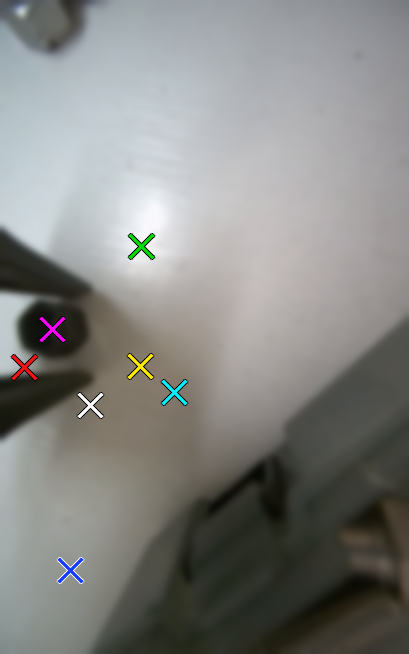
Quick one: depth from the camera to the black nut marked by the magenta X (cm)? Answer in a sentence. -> In this image, the depth of the black nut marked by the magenta X is roughly 9.6 cm.
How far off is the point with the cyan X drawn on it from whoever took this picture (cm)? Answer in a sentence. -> The point with the cyan X drawn on it has a depth from the camera of 9.2 cm.
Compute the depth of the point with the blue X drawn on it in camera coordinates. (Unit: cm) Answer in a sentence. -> The photo places the point with the blue X drawn on it at a depth of 9.7 cm.
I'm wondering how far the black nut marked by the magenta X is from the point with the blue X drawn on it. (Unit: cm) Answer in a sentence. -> Measured point to point, the point with the blue X drawn on it and the black nut marked by the magenta X are 10.3 cm apart.
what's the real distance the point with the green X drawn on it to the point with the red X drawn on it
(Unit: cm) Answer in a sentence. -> The distance of the point with the green X drawn on it from the point with the red X drawn on it is about 7.3 cm.
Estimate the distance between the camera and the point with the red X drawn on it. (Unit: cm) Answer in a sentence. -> The depth of the point with the red X drawn on it is 10.2 cm.
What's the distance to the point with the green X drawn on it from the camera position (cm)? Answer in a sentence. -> From the viewpoint of this photo, the point with the green X drawn on it is 9.4 cm away.
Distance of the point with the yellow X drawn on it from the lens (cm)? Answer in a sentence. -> The camera's distance to the point with the yellow X drawn on it comes out to 9.4 cm.
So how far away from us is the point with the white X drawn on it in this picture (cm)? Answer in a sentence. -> From the viewpoint of this photo, the point with the white X drawn on it is 9.7 cm away.
